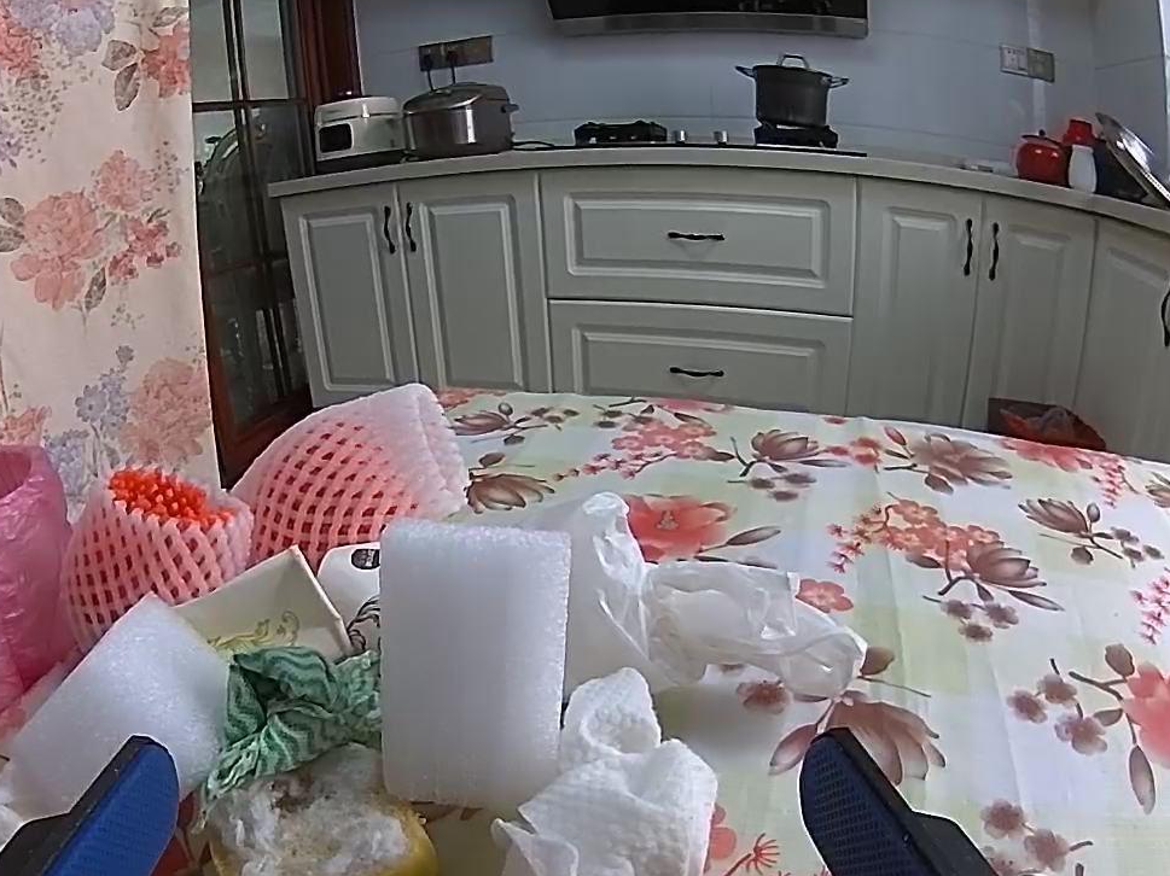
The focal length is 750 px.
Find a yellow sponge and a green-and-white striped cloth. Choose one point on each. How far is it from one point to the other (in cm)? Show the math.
Yellow sponge: pixel (330, 862), depth ≈ 19.4 cm
Green-and-white striped cloth: pixel (294, 717), depth ≈ 21.8 cm
Gap across the image ≈ 4.0 cm
Depth gap = 21.8 - 19.4 = 2.4 cm
Total distance = sqrt(gap across the image^2 + depth gap^2) = sqrt(4.0^2 + 2.4^2) = 4.7 cm
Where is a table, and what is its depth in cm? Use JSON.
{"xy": [1030, 705], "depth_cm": 24.0}
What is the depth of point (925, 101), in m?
1.537
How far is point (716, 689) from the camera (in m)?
0.278
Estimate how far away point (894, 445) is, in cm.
45.4
